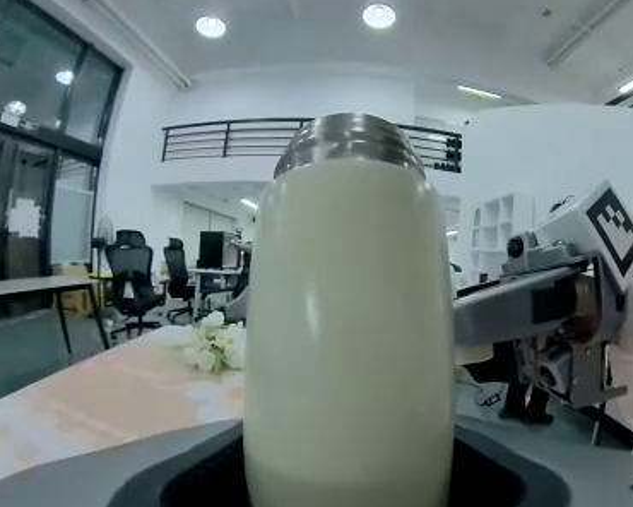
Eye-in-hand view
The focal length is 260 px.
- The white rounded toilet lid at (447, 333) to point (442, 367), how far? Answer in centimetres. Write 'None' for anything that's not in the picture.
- None
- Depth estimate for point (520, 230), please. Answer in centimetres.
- 229.2cm
